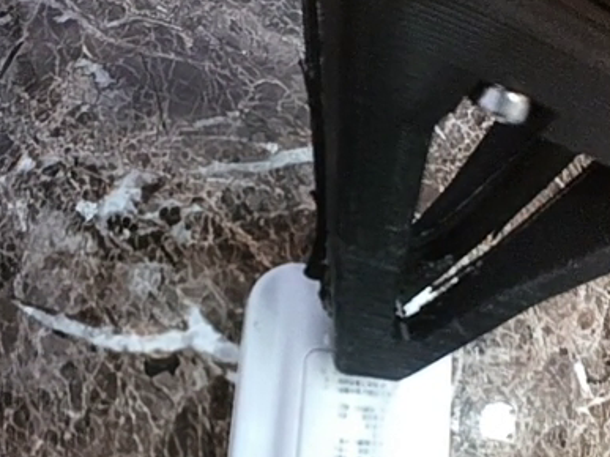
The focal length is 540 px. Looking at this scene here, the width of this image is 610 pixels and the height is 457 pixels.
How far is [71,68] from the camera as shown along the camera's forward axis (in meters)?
0.156

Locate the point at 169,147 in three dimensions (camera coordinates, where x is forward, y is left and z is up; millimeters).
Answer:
(149, 38, 23)

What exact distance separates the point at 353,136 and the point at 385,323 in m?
0.040

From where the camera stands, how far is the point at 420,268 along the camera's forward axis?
100 mm

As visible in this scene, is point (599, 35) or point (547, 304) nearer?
point (599, 35)

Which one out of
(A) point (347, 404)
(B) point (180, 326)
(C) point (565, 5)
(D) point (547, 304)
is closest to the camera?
(C) point (565, 5)

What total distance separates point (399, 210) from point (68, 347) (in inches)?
3.60

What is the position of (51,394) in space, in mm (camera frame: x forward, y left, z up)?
(114, 60, -38)

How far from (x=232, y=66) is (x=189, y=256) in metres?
0.066

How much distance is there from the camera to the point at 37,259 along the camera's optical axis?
12.7 cm

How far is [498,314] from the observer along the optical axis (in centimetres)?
8.5

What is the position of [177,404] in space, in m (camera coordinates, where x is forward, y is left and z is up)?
(0.119, 0.030, -0.041)

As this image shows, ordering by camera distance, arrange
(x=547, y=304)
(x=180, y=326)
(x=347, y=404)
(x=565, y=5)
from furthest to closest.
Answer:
(x=547, y=304)
(x=180, y=326)
(x=347, y=404)
(x=565, y=5)

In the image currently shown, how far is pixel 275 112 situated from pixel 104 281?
7.1 centimetres

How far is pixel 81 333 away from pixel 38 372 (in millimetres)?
14

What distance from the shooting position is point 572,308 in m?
0.153

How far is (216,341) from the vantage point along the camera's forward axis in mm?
128

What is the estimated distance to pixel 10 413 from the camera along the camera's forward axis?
0.358 feet

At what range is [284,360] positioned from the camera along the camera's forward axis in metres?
0.110

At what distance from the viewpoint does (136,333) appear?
0.124 metres

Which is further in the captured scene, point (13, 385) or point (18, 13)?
point (18, 13)

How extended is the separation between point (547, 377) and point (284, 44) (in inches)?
5.24

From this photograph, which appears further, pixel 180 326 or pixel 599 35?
pixel 180 326
